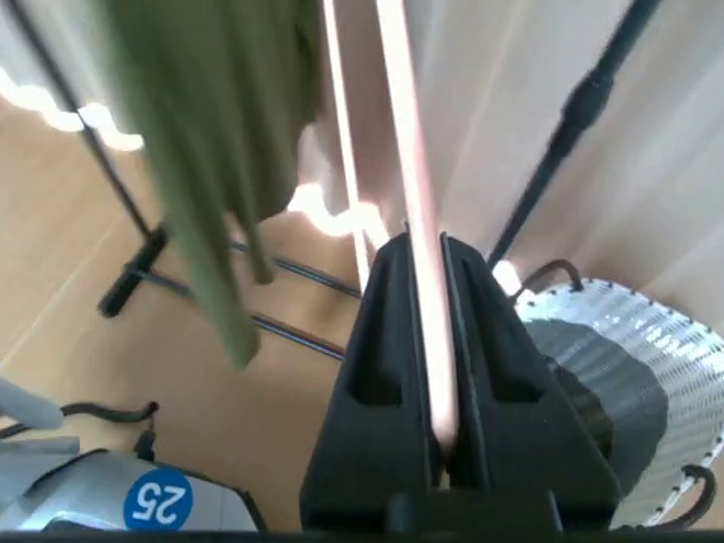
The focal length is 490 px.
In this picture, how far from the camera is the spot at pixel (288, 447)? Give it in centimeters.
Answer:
102.0 centimeters
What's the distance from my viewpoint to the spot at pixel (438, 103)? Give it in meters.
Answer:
0.859 meters
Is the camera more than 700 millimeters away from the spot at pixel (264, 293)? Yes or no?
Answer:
yes
